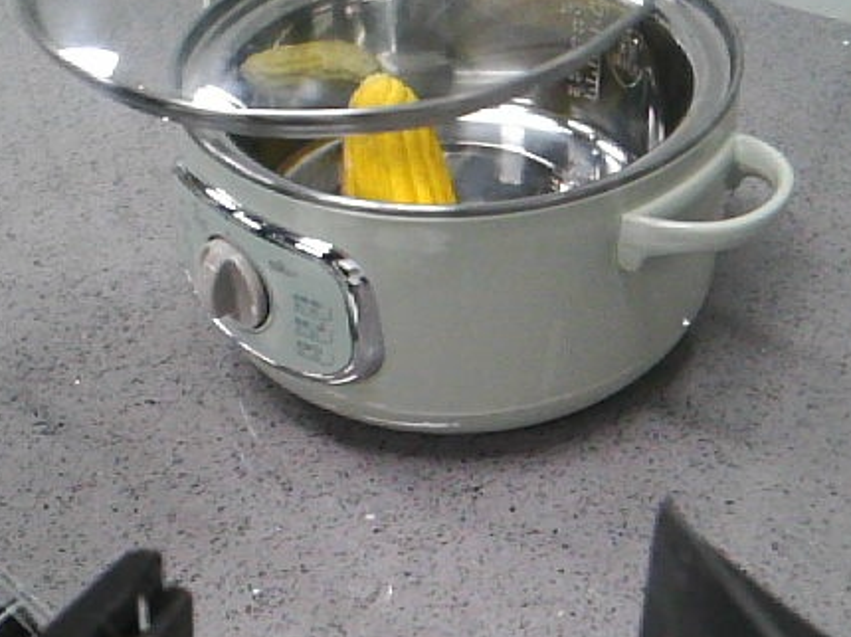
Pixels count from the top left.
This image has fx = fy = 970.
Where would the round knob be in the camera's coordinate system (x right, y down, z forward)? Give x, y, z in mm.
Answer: (-64, -26, 384)
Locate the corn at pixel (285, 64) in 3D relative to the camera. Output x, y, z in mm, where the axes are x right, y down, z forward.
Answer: (-51, -138, 476)
